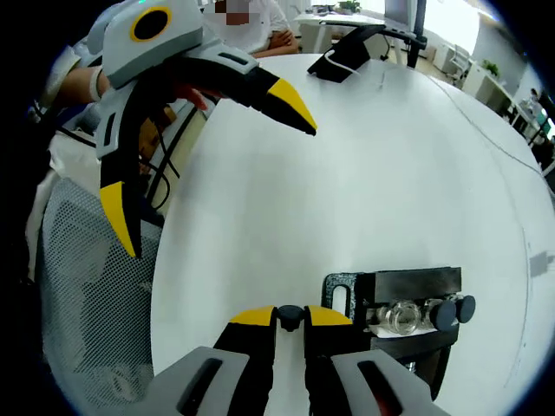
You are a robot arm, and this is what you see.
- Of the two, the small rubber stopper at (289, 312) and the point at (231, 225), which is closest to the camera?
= small rubber stopper at (289, 312)
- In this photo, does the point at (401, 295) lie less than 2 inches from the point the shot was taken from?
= nope
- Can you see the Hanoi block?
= nope
